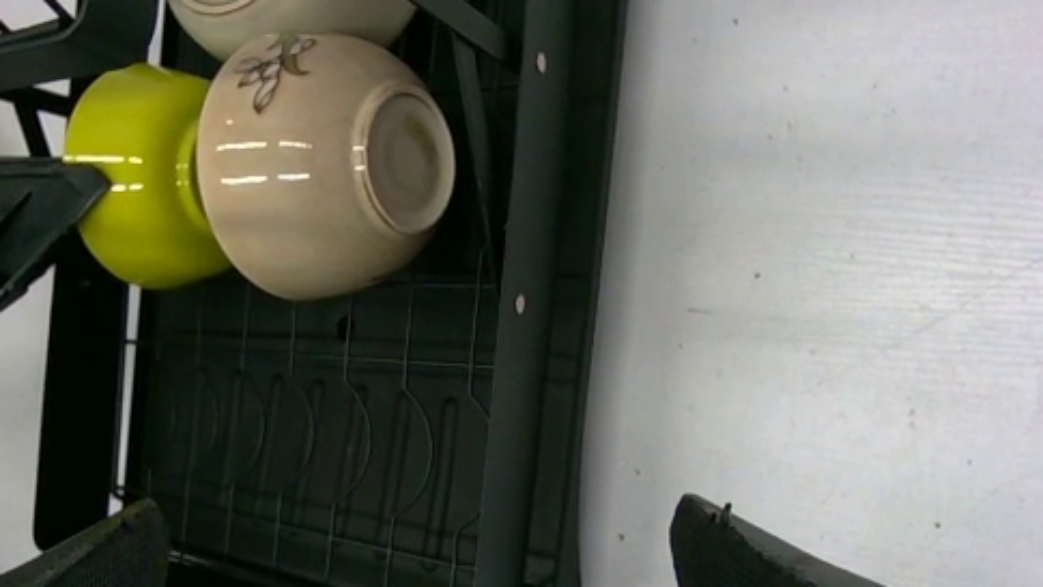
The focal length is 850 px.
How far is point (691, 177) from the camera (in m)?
0.380
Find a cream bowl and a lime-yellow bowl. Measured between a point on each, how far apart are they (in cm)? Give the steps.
Cream bowl: pixel (321, 138), depth ~ 31.4 cm
Lime-yellow bowl: pixel (132, 127), depth ~ 37.9 cm
Difference in the image plane ~ 9.7 cm
Depth difference = 37.9 - 31.4 = 6.5 cm
Total distance = sqrt(difference in the image plane**2 + depth difference**2) = sqrt(9.7**2 + 6.5**2) = 11.7 cm
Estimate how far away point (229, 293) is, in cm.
50.3
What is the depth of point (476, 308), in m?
0.403
